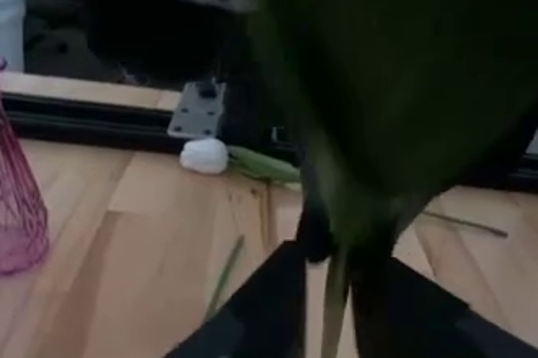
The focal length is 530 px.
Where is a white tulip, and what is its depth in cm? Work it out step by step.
Pixel: (204, 157)
Edge pixels: (182, 151), (229, 158)
Apparent size = sqrt((229 - 182)**2 + (158 - 151)**2) = 48 px
Actual size ~ 4.8 cm
Depth = focal length * actual size / apparent size = 530 * 4.8 / 48 = 53.0 cm
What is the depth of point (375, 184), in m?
0.08
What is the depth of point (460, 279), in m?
0.45
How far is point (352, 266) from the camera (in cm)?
9.6
